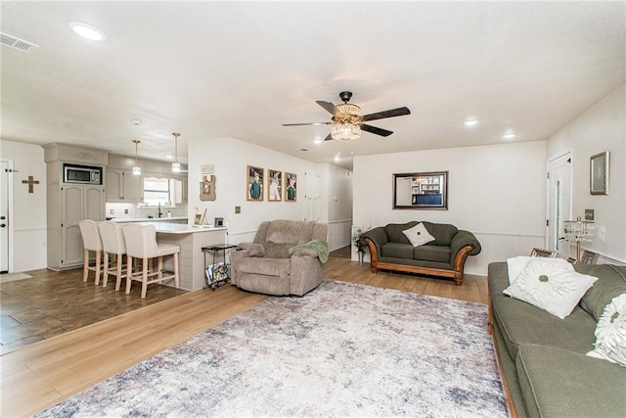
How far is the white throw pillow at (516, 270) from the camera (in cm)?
262.9
